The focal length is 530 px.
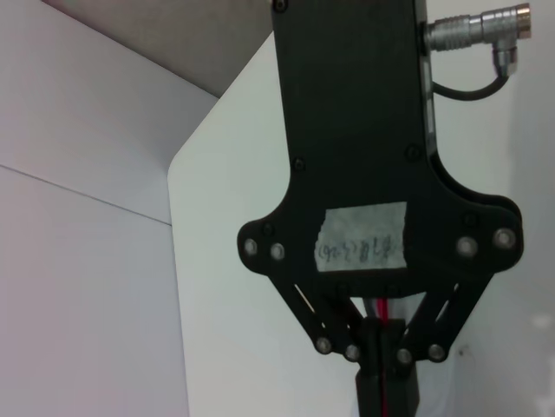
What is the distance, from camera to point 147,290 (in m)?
0.60

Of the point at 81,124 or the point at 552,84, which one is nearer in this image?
the point at 552,84

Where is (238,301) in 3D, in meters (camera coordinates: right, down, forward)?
(-0.033, 0.091, 0.528)

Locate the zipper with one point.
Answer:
[381, 307]

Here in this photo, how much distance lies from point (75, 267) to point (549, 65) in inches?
17.91

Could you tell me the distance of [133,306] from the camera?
57.3 cm

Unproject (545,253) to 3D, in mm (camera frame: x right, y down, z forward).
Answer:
(154, 24, 302)

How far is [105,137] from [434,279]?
0.61 metres

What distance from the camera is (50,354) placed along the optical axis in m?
0.47

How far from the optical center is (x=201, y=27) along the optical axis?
873mm

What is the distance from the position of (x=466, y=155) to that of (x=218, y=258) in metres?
0.30

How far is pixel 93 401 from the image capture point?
47.7cm

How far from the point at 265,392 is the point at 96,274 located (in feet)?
0.73

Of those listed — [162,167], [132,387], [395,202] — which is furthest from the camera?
[162,167]

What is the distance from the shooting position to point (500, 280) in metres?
0.32

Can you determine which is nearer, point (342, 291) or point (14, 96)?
point (342, 291)

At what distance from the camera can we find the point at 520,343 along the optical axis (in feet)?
0.98

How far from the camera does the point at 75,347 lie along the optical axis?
49.5cm
